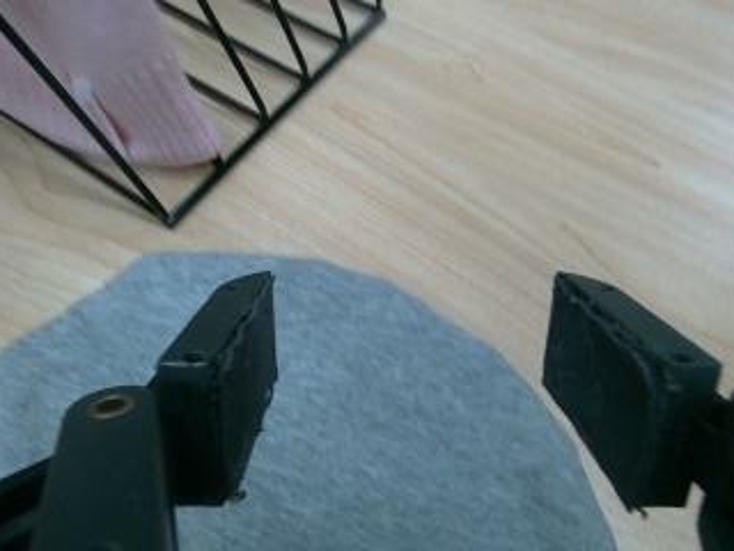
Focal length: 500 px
camera to the spot at pixel (186, 490) distance pls Answer: Seen from the camera, the spot at pixel (186, 490) lies at a depth of 7.0 cm.
What depth would a depth sensor at the camera report for the spot at pixel (115, 281)? Answer: The camera's distance to the spot at pixel (115, 281) comes out to 17.5 cm.
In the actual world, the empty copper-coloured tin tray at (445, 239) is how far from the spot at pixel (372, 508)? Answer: No empty copper-coloured tin tray in view, so I can't say.
hey which is further back, the spot at pixel (239, 164) or the grey hat at (379, 439) Answer: Between the grey hat at (379, 439) and the spot at pixel (239, 164), the one that lies farther from the camera is the spot at pixel (239, 164).
